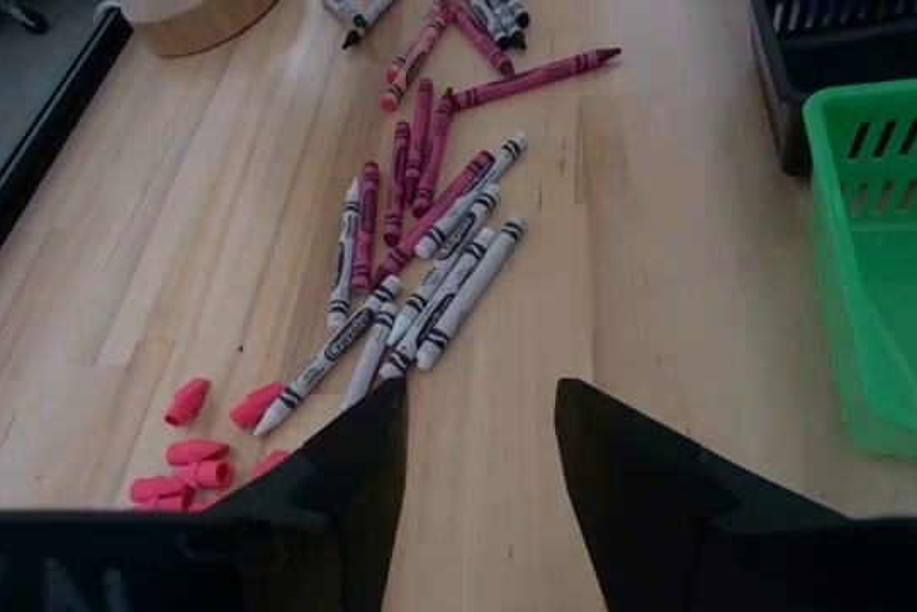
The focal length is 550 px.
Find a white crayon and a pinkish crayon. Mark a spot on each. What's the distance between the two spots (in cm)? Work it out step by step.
White crayon: pixel (438, 337), depth ≈ 22.8 cm
Pinkish crayon: pixel (562, 68), depth ≈ 29.5 cm
Offset across the image ≈ 15.6 cm
Depth offset = 29.5 - 22.8 = 6.7 cm
Distance = √(offset across the image² + depth offset²) = √(15.6² + 6.7²) = 17.0 cm
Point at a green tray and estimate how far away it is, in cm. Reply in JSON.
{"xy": [892, 130], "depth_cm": 17.8}
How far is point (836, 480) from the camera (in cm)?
16.8
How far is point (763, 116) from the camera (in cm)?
24.7
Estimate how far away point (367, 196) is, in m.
0.284
